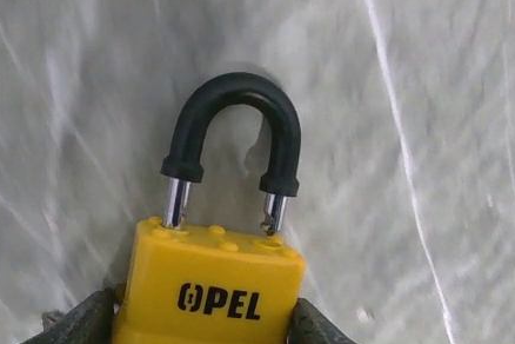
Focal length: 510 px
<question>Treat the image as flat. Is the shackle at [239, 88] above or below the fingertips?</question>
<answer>The shackle at [239, 88] appears above the fingertips in the image.</answer>
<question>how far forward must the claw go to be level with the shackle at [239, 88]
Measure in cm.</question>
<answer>Estimated 2.7 cm.</answer>
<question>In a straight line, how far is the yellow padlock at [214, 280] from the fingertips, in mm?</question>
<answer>Close to 26 mm.</answer>
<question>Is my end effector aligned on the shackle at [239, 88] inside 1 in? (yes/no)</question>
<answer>no</answer>
